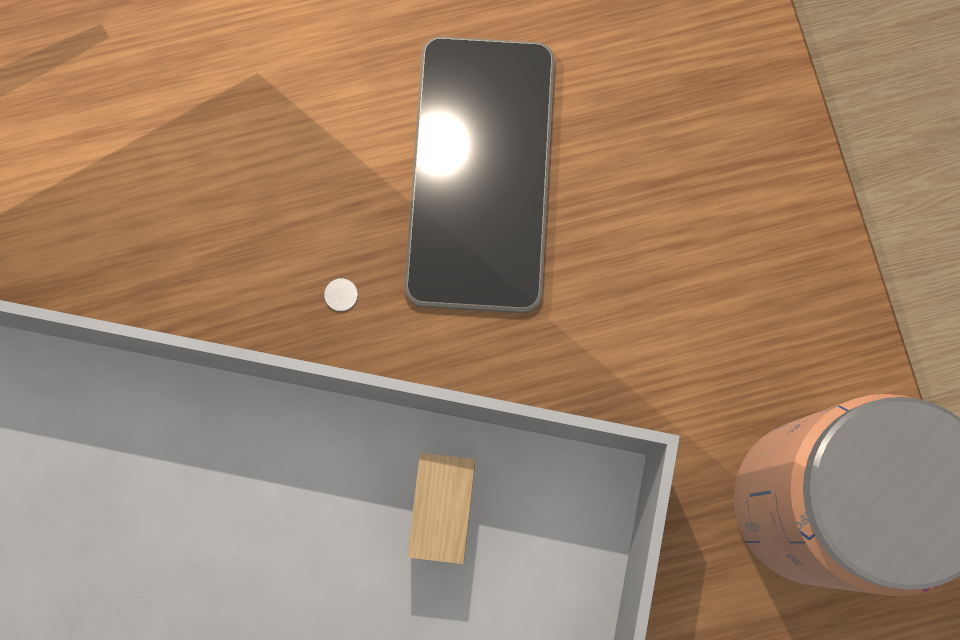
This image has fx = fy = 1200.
**Is the coin @ (341, 294) in excess of 30 cm from the lens? Answer yes or no.**
Yes.

**Is the jar @ (857, 497) in excess of 73 cm from the lens? Answer yes or no.**
No.

**Is the block @ (441, 508) in excess of 86 cm from the lens? Answer yes or no.**
No.

**Is the phone @ (480, 175) in excess of 90 cm from the lens? Answer yes or no.**
No.

